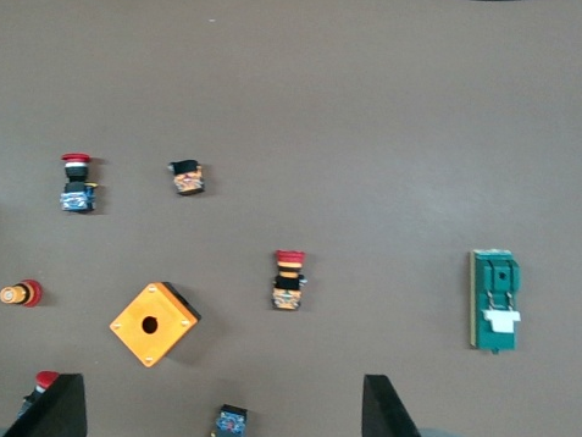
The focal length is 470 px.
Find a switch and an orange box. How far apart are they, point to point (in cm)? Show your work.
Switch: at (494, 299), depth ≈ 56.8 cm
Orange box: at (153, 324), depth ≈ 58.7 cm
Offset across the image ≈ 41.7 cm
Depth offset = 58.7 − 56.8 = 1.9 cm
Total distance = √(offset across the image² + depth offset²) = √(41.7² + 1.9²) = 41.7 cm
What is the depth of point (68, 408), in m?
0.140
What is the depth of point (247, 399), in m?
0.626
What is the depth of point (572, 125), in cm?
60.5
